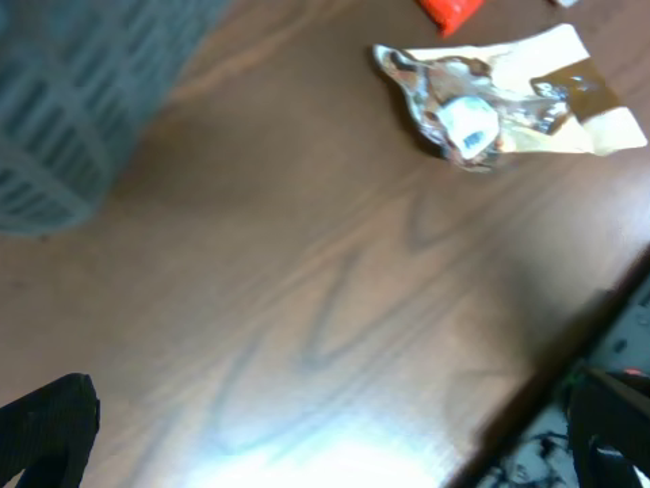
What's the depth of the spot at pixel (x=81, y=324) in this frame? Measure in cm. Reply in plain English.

The spot at pixel (x=81, y=324) is at a depth of 31.8 cm.

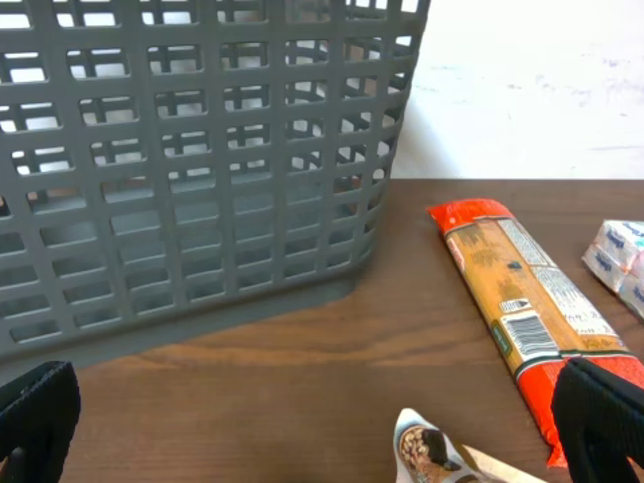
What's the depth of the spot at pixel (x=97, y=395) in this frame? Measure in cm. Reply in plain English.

The spot at pixel (x=97, y=395) is at a depth of 29.5 cm.

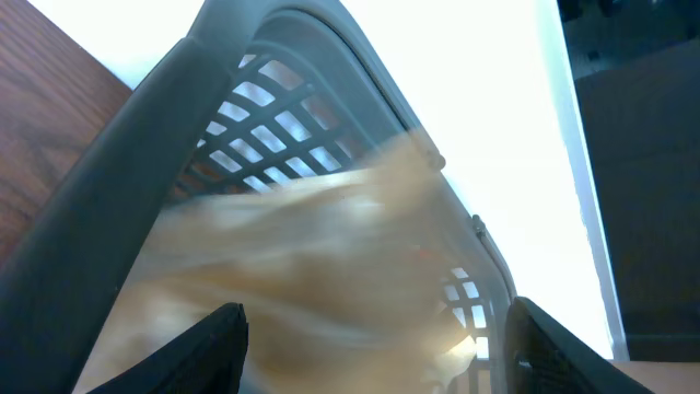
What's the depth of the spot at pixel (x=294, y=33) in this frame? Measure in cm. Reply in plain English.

The spot at pixel (x=294, y=33) is at a depth of 17.6 cm.

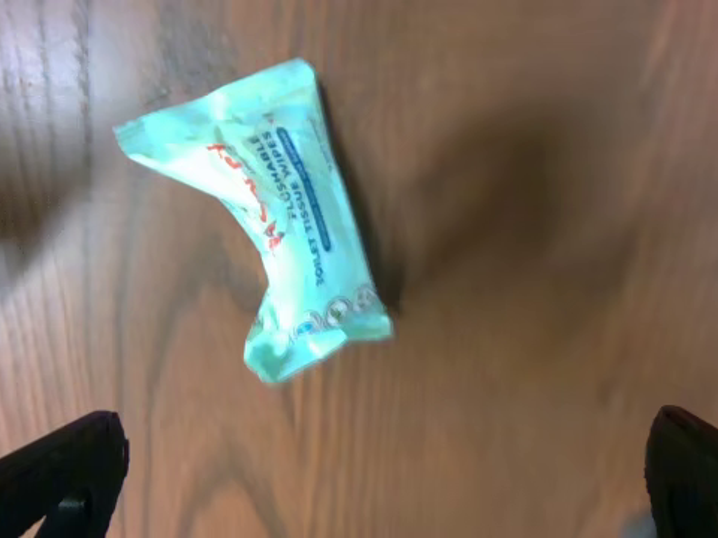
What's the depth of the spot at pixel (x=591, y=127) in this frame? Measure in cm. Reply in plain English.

The spot at pixel (x=591, y=127) is at a depth of 24.3 cm.

